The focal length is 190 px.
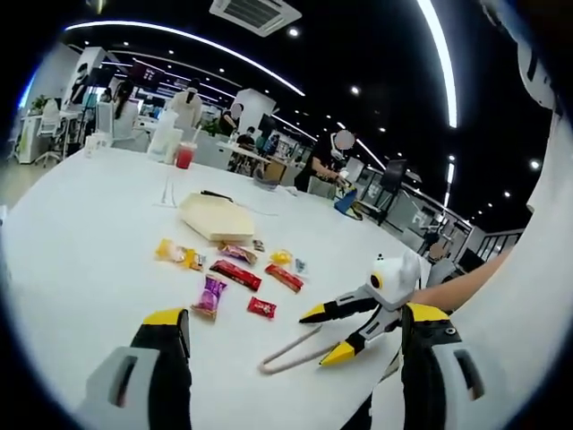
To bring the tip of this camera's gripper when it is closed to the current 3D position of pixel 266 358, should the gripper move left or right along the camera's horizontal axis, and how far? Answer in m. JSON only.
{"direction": "left", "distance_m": 0.032}

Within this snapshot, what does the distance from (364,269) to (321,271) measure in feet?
0.750

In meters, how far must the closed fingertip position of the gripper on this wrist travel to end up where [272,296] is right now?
0.221

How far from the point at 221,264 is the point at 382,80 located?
3.598 meters

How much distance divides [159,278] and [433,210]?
21.413ft

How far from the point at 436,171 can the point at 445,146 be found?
1.492 metres

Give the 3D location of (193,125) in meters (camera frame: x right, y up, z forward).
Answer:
(-1.280, 1.233, 1.973)

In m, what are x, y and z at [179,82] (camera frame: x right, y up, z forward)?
(-3.717, 4.536, 4.086)

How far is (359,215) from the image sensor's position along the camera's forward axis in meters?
1.675

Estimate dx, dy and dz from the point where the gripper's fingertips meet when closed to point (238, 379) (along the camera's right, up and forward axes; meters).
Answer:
(-0.061, -0.134, 0.032)

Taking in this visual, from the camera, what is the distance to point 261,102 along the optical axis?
507.8 centimetres

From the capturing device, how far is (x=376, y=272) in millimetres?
246

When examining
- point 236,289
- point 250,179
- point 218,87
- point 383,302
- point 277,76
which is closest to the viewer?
point 383,302

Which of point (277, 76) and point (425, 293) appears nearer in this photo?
point (425, 293)

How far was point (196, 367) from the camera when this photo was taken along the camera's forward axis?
0.145m

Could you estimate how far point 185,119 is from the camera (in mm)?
1833

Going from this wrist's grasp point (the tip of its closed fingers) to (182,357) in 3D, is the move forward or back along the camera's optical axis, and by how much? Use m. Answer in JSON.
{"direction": "back", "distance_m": 0.072}

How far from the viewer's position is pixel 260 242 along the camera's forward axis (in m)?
0.480

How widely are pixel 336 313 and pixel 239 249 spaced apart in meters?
0.230

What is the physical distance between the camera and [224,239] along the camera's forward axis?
15.69 inches

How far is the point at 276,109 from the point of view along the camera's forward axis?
546.6 cm

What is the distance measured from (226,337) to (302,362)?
4.42 inches

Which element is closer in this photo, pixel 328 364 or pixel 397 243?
pixel 328 364

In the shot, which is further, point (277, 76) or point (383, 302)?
point (277, 76)

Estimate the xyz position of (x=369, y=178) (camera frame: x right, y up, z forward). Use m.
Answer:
(2.533, 1.409, 5.793)

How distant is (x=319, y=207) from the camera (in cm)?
127.0

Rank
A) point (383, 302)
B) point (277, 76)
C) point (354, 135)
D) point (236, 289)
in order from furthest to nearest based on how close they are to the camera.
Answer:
point (277, 76)
point (354, 135)
point (236, 289)
point (383, 302)
